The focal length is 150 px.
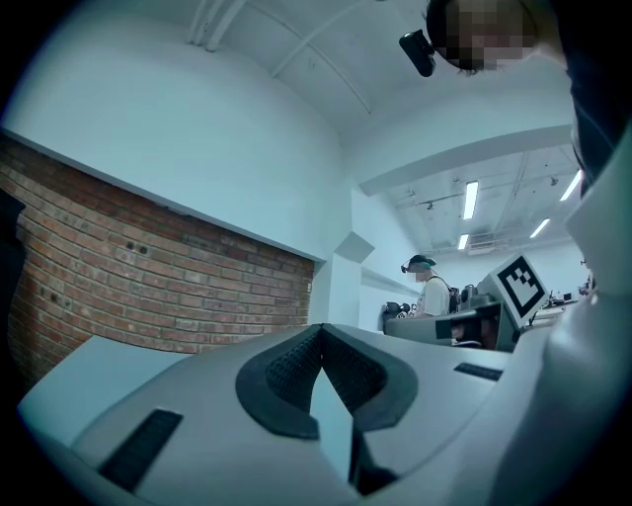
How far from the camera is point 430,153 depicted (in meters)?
0.841

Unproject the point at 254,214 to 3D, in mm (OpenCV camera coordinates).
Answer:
(-338, -195, 743)

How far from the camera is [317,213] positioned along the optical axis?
3.637ft

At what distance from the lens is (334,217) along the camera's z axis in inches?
46.22

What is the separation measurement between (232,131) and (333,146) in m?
1.165

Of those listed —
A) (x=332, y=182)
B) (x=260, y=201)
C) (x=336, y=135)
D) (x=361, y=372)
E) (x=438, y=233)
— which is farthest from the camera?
(x=438, y=233)

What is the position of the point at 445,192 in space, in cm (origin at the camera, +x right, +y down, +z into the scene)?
(243.8, -113.7, 222.6)

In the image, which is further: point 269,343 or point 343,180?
point 343,180

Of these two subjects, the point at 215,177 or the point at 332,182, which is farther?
the point at 332,182

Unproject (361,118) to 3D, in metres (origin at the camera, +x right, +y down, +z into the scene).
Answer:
(0.533, -1.630, 1.421)

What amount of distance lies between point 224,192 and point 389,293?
2603mm

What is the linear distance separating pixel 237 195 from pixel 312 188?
1.972 ft

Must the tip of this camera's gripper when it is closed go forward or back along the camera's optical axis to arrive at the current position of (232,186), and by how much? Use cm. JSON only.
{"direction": "forward", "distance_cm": 55.6}

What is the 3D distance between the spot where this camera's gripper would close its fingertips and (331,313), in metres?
0.944

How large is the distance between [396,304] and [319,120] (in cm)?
273.0

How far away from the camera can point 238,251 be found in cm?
78.4

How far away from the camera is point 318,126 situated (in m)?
1.346

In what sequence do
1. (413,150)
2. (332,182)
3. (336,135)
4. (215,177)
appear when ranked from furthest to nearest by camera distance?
1. (336,135)
2. (332,182)
3. (413,150)
4. (215,177)

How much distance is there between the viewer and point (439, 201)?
8.012 feet

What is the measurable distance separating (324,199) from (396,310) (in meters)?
1.946

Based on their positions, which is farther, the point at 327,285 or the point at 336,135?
the point at 336,135

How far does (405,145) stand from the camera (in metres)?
0.998

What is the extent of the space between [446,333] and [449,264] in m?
6.394

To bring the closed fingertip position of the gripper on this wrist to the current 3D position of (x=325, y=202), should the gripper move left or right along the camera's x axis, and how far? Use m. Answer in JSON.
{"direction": "right", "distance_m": 0.052}

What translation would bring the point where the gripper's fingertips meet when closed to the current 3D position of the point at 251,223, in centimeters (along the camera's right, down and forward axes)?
(-35.2, -19.7, 61.5)

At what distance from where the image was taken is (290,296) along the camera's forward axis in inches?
39.04

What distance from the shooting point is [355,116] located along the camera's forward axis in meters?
1.417
